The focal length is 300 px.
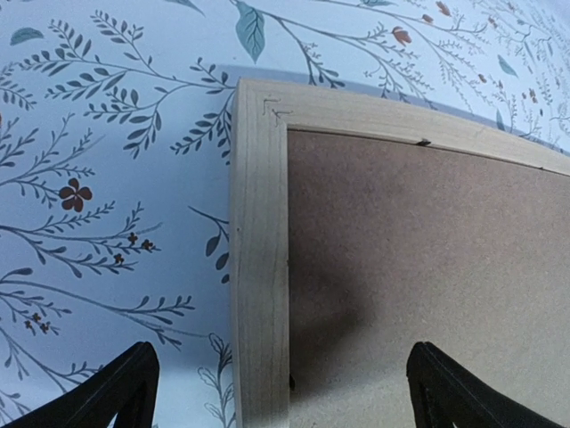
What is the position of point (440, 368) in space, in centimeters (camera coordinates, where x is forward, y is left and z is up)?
(7.2, -4.6, -4.6)

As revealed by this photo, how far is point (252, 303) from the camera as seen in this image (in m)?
0.10

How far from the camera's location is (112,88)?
11.4 cm

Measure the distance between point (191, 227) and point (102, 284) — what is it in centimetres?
4.5

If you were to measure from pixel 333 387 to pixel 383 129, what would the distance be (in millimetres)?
115

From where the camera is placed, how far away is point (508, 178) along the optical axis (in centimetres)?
16.6

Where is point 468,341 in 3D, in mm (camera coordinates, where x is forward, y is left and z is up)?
(142, -108, -77)

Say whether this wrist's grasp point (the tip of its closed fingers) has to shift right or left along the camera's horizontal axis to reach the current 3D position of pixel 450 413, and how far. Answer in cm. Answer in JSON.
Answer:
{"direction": "right", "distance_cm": 4.7}

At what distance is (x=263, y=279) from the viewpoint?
0.338ft

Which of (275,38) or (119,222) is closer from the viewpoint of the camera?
(119,222)

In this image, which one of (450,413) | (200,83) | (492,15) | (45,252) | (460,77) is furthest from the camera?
(492,15)

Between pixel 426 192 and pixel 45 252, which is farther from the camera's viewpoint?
pixel 426 192

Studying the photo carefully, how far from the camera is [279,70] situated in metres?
0.14

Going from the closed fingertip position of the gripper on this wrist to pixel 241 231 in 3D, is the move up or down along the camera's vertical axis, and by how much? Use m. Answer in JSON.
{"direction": "up", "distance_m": 0.044}

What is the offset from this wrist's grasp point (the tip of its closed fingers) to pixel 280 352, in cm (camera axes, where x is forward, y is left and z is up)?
(0.8, 0.1, 0.0)

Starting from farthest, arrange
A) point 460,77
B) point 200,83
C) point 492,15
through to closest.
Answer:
1. point 492,15
2. point 460,77
3. point 200,83

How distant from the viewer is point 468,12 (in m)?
0.20

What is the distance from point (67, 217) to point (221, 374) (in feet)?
0.30

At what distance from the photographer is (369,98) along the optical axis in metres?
0.12

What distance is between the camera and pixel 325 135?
0.12 m

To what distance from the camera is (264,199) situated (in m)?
0.11

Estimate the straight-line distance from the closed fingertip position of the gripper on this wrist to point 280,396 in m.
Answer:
0.02

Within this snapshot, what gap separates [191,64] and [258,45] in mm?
35

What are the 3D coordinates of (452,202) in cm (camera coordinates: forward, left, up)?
(14.5, -9.1, 0.4)

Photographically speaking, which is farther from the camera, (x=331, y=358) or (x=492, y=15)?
(x=492, y=15)

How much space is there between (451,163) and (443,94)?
5.4 cm
